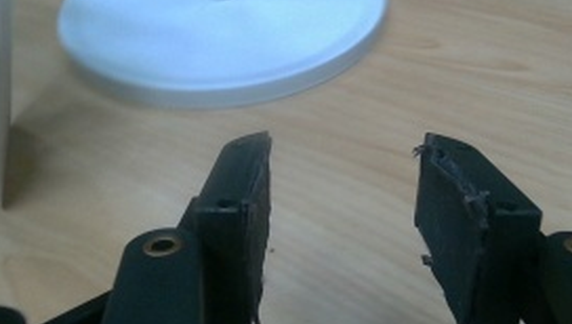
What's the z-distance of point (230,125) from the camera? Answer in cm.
22.9 centimetres.
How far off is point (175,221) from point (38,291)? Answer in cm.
5.4 centimetres.
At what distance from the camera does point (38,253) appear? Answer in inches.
7.2 inches.
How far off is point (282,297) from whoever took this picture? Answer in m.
0.165 metres.
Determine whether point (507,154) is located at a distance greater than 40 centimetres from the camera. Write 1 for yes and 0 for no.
0
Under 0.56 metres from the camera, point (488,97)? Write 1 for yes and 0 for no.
1
